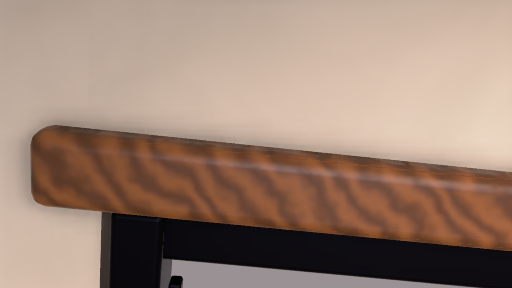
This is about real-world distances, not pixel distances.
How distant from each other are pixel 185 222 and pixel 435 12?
404 millimetres

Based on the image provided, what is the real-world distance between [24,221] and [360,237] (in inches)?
17.53

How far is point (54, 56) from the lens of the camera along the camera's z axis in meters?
0.536

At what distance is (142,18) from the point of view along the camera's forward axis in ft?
1.728

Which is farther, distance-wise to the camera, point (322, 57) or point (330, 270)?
point (330, 270)

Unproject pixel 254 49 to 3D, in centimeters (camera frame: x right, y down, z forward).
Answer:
(-0.2, -11.4, 53.7)

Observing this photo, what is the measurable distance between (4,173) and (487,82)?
0.621 metres

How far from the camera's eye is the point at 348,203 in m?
0.546

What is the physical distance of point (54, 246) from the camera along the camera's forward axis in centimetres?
59.9

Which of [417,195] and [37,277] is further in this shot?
[37,277]

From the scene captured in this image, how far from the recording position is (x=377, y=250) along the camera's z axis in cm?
59.5

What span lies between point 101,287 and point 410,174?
17.50 inches

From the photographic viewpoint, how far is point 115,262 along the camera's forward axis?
584 mm

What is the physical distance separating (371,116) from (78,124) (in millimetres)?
368

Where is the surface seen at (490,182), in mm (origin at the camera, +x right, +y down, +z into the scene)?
(288, 47, 547)

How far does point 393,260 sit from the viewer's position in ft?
1.966

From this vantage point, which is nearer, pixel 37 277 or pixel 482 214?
pixel 482 214

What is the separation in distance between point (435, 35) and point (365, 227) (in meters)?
0.248

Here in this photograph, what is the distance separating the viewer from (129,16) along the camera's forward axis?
526mm

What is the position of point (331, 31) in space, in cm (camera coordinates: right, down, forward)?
(9.0, -13.5, 53.3)

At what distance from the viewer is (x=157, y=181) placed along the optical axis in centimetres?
53.5
